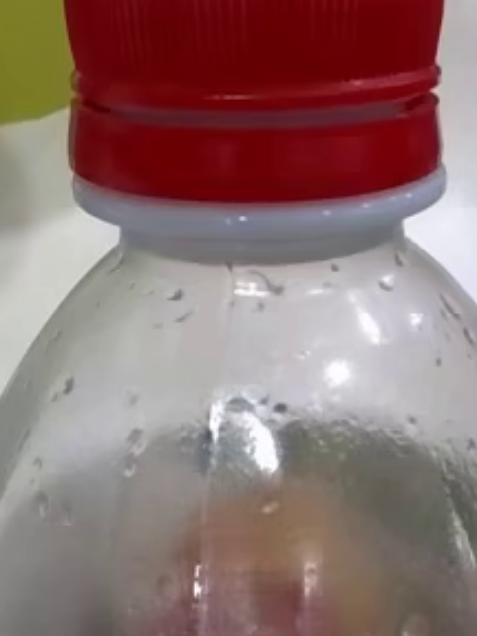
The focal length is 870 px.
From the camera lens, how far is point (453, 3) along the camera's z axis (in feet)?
2.125

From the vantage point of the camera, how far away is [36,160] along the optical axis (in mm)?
425

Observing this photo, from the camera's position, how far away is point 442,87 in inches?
21.71

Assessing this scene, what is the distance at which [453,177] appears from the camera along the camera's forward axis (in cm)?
47.8

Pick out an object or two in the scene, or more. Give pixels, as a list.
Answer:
- plastic bottle (270, 570)

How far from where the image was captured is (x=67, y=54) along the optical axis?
1.420 ft

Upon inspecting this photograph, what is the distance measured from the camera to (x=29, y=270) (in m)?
0.371
